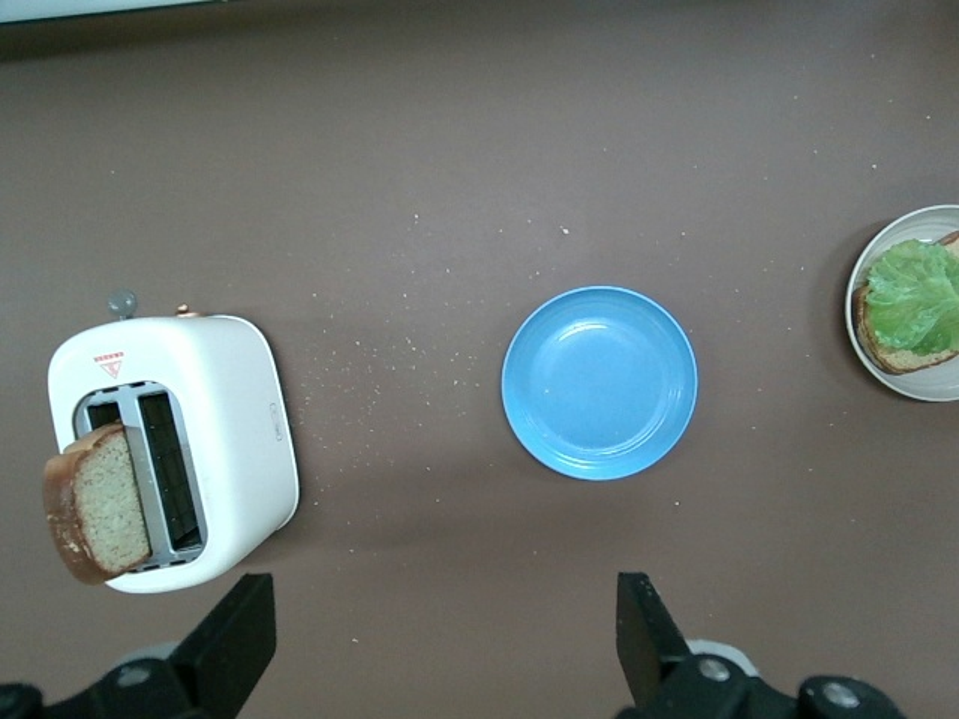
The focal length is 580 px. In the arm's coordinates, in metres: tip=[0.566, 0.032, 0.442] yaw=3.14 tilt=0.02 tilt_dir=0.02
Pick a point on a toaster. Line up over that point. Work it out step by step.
Toaster: pixel (225, 388)
Where the gripper would land: (485, 387)
Error right in the picture ≈ -0.215 m
Error up in the picture ≈ 0.020 m
Picture right, in the arm's axes = (cos(yaw), sin(yaw)) = (cos(3.14), sin(3.14)) = (-1.000, 0.002)
Picture up, in the arm's axes = (-sin(yaw), cos(yaw)) = (-0.002, -1.000)
Move = error right * picture right + error up * picture up = -0.215 * (-1.000, 0.002) + 0.020 * (-0.002, -1.000) = (0.215, -0.020) m
Target = tip + move = (0.566, 0.032) + (0.215, -0.020) = (0.781, 0.012) m
Distance to move = sqrt(0.215^2 + (-0.020)^2) = 0.216 m
Lined up to begin with (within 0.02 m)? 0.216 >= 0.02, so no
